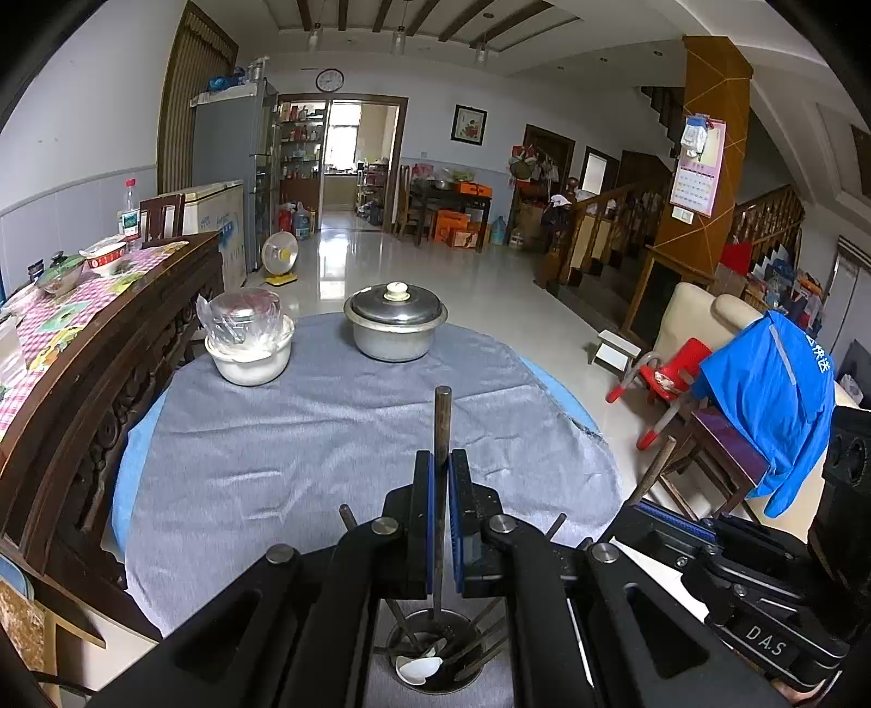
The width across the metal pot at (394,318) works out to 20.2 centimetres.
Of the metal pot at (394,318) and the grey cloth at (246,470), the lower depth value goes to the grey cloth.
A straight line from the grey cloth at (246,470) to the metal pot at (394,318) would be 39.0 centimetres long.
